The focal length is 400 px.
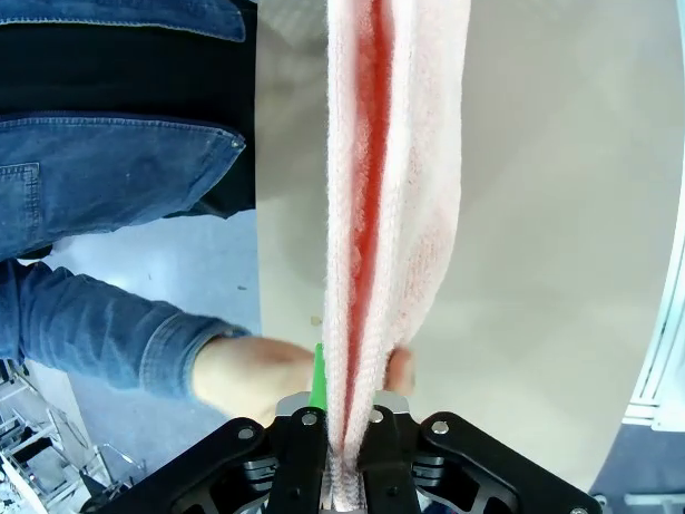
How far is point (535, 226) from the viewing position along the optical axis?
1.520 ft

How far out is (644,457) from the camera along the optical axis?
1.305 m

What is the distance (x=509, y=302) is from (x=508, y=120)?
0.763 ft

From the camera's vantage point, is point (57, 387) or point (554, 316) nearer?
point (554, 316)

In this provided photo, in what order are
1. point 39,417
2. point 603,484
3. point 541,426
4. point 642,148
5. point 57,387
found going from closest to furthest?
point 642,148 < point 541,426 < point 603,484 < point 57,387 < point 39,417

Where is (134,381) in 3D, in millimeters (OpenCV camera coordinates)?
(-205, 122, 348)

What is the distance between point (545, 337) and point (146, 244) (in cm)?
202.1

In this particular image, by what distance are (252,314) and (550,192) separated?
1.574 m

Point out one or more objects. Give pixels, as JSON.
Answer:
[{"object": "towel", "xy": [385, 209]}]

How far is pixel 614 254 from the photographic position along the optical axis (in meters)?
0.429

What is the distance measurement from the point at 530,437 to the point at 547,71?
0.517m

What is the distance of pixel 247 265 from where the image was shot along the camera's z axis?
175.7cm

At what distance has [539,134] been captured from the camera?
43.4 centimetres

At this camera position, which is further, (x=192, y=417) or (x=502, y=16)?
(x=192, y=417)

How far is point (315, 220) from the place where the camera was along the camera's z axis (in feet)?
1.894

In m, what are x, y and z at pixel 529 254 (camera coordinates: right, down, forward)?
(0.237, -0.003, 0.474)

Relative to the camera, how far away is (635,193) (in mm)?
401

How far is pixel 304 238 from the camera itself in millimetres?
590
